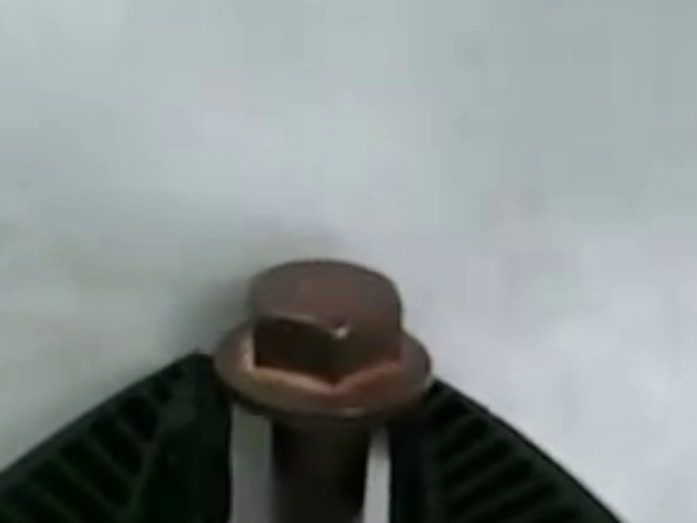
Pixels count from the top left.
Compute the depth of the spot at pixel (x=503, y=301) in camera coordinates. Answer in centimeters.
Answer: ~11.8 cm.
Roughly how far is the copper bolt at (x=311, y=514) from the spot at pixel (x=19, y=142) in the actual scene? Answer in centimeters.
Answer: ~4.7 cm.
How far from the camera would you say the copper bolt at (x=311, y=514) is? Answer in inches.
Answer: ~4.6 in.
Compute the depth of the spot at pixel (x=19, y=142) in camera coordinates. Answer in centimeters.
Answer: ~11.2 cm.
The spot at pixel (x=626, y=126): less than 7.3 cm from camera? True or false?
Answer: False.
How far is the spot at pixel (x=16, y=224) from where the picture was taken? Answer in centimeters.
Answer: ~11.5 cm.
